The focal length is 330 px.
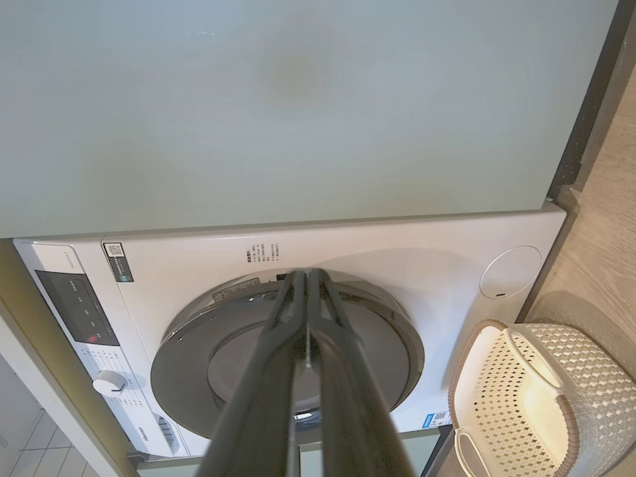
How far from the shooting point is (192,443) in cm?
69.2

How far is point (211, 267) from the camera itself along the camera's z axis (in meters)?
0.445

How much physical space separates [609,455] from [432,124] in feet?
1.550

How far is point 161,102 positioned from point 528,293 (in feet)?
2.109

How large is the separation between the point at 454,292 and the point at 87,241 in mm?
550

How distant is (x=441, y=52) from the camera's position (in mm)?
350

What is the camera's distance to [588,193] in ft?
1.613

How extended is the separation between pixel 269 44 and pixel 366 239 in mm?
268

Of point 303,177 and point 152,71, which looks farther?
point 303,177

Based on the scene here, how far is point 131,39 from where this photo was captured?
11.81 inches

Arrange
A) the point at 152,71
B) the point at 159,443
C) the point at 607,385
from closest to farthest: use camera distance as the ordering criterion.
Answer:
the point at 152,71 → the point at 607,385 → the point at 159,443

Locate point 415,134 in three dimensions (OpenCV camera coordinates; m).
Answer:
(0.117, -0.126, 0.394)

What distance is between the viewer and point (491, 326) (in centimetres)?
51.4

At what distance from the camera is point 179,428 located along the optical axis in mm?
652

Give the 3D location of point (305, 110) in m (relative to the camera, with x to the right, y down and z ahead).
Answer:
(-0.015, -0.144, 0.360)

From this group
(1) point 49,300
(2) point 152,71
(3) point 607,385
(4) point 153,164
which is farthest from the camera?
(1) point 49,300

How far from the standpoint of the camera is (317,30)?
0.323 m

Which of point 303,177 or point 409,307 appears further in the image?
point 409,307

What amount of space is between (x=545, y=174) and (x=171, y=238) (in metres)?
0.517

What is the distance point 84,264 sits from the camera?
0.417 meters

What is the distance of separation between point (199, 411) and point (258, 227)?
1.304 ft

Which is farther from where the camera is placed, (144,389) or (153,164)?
(144,389)

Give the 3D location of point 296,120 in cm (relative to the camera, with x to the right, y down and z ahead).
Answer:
(-2.6, -13.3, 36.5)
